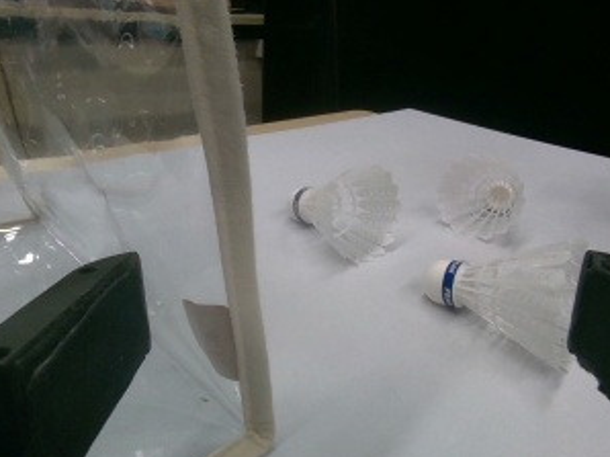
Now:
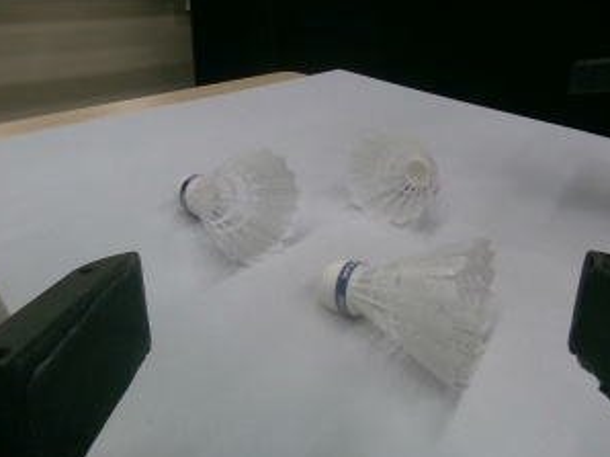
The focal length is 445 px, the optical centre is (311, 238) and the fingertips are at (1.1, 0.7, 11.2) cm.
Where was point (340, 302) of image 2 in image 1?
[446, 294]
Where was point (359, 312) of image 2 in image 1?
[463, 304]
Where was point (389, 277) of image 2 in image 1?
[495, 272]
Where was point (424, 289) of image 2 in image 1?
[529, 283]
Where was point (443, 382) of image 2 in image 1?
[546, 365]
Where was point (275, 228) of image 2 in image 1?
[376, 236]
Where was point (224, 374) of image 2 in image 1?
[347, 347]
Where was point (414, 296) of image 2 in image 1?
[519, 288]
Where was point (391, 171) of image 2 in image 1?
[475, 194]
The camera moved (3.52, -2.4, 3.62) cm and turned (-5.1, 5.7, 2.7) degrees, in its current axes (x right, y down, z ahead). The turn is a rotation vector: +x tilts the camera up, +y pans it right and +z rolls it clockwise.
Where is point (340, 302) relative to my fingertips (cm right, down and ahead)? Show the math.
Same point in image 1: (446, 294)
Lens distortion: small
Corrected for the turn = (446, 294) rotated by (5.1, -5.7, -2.7) degrees = (400, 248)
Shift in x = 400 - 340 = 60 px
Pixels from centre = 400 - 311 = 89 px
Depth = (focal length × move right - pixels from centre × move ahead) / shift = (445 × 3.52 - 89 × 3.62) / 60 = (1566.4 - 322.18) / 60 = 1244.22 / 60 = 20.7 cm
Right of the camera = (x - centre x) × depth / focal length = (340 - 311) × 20.7 / 445 = 1.3 cm
Down from the camera = (y - centre y) × depth / focal length = (302 - 238) × 20.7 / 445 = 3.0 cm
Offset = (right, down, depth) - fingertips = (1.3, 3.0, 20.7) - (1.1, 0.7, 11.2) = (0.2, 2.3, 9.5) cm
Between the fingers? no
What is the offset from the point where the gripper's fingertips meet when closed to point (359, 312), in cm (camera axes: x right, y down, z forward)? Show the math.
Same point in image 1: (463, 304)
Lens distortion: small
Corrected for the turn = (463, 304) rotated by (5.1, -5.7, -2.7) degrees = (416, 257)
Shift in x = 416 - 359 = 57 px
Pixels from centre = 416 - 311 = 105 px
Depth = (focal length × move right - pixels from centre × move ahead) / shift = (445 × 3.52 - 105 × 3.62) / 57 = (1566.4 - 380.1) / 57 = 1186.3 / 57 = 20.8 cm
Right of the camera = (x - centre x) × depth / focal length = (359 - 311) × 20.8 / 445 = 2.2 cm
Down from the camera = (y - centre y) × depth / focal length = (312 - 238) × 20.8 / 445 = 3.5 cm
Offset = (right, down, depth) - fingertips = (2.2, 3.5, 20.8) - (1.1, 0.7, 11.2) = (1.1, 2.8, 9.6) cm
Between the fingers? no
